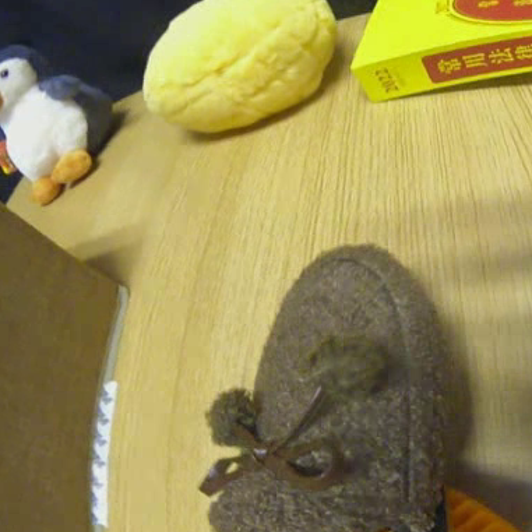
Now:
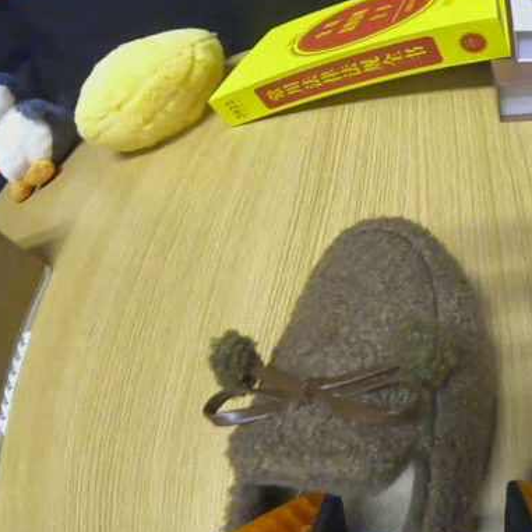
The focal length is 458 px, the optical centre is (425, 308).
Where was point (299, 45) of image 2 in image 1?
[460, 12]
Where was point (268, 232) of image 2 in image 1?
[516, 234]
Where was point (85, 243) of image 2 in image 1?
[183, 251]
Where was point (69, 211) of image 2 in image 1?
[132, 211]
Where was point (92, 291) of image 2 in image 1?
[223, 315]
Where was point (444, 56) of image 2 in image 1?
out of view
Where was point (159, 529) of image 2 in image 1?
out of view
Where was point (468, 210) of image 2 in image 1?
out of view
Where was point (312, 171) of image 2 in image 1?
out of view
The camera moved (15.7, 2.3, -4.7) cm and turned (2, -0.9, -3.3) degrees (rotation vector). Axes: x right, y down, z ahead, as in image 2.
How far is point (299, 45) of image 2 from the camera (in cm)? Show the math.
In image 1: (460, 12)
Lens distortion: too large to triangulate
Estimated depth: about 33.6 cm
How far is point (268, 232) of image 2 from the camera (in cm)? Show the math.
In image 1: (516, 234)
Lens distortion: too large to triangulate
Estimated depth: about 28.5 cm
